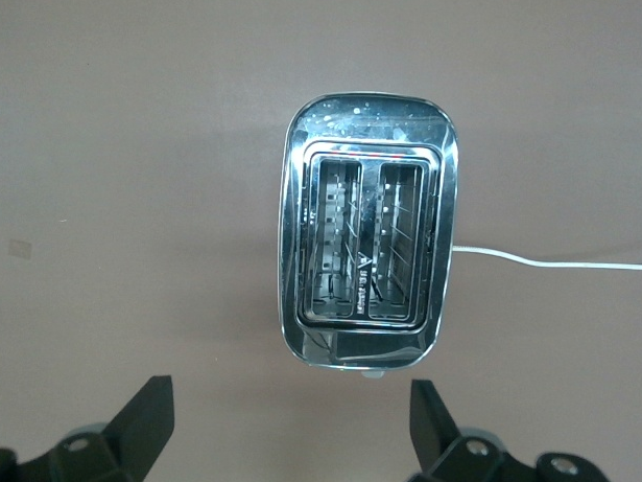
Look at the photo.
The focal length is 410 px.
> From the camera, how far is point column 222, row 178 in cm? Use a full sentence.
Looking through the camera, point column 222, row 178 is about 52.7 cm away.
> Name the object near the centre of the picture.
A two-slot toaster
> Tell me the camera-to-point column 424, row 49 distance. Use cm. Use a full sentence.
Point column 424, row 49 has a depth from the camera of 50.1 cm.
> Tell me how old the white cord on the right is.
I can't tell how old the cord is from a photo.
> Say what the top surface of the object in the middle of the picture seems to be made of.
Shiny, polished metal
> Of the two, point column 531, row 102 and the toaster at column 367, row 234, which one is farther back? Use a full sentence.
Looking at point column 531, row 102 and the toaster at column 367, row 234, the one further back is point column 531, row 102.
